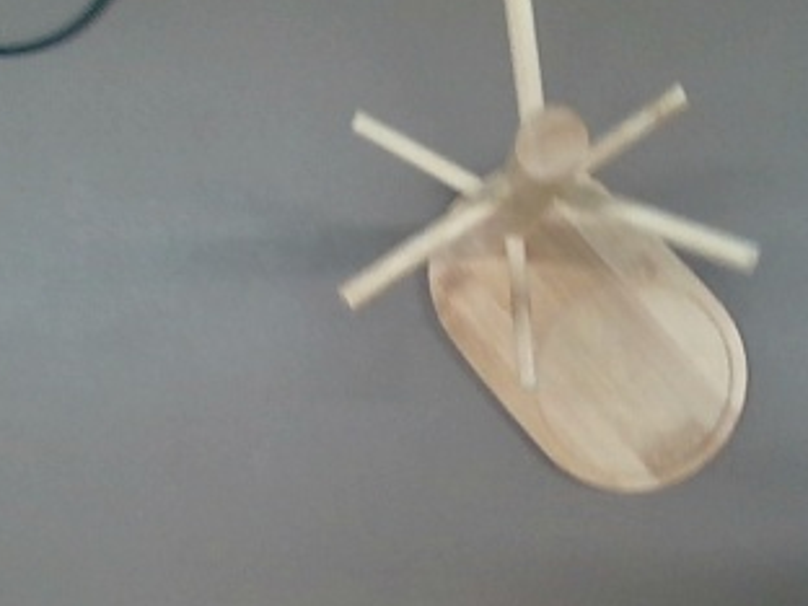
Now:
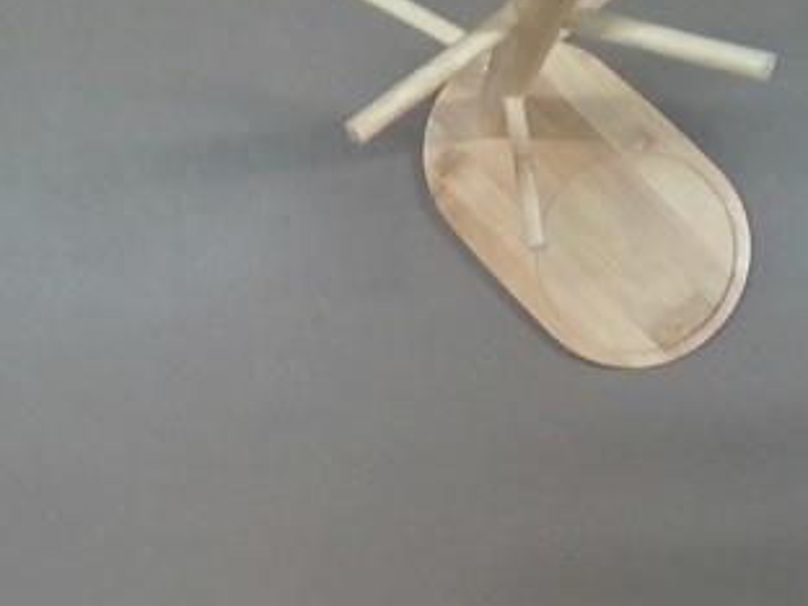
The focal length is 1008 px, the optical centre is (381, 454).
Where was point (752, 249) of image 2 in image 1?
[748, 383]
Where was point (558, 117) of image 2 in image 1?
[563, 242]
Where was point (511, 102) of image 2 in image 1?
[512, 242]
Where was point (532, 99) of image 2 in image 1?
[537, 227]
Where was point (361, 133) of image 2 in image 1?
[351, 300]
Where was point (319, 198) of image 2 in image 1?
[325, 304]
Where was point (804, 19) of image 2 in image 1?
out of view
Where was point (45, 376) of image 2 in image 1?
[45, 461]
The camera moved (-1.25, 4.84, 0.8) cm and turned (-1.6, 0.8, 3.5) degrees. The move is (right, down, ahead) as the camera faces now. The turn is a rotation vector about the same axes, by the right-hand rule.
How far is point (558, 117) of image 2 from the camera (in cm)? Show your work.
In image 1: (563, 242)
Lens distortion: small
Corrected for the turn = (563, 242) rotated by (1.6, -0.8, -3.5) degrees = (535, 203)
Parallax in y = 203 - 117 = 86 px
Pixels from centre = 203 - 454 = -251 px
Depth = (focal length * move down - pixels from centre * move ahead) / parallax = (1008 * 4.84 - (-251) * 0.8) / 86 = (4878.72 - (-200.8)) / 86 = 5079.52 / 86 = 59.1 cm
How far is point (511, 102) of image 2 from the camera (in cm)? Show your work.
In image 1: (512, 242)
Lens distortion: small
Corrected for the turn = (512, 242) rotated by (1.6, -0.8, -3.5) degrees = (484, 206)
Parallax in y = 206 - 102 = 104 px
Pixels from centre = 206 - 454 = -248 px
Depth = (focal length * move down - pixels from centre * move ahead) / parallax = (1008 * 4.84 - (-248) * 0.8) / 104 = (4878.72 - (-198.4)) / 104 = 5077.12 / 104 = 48.8 cm
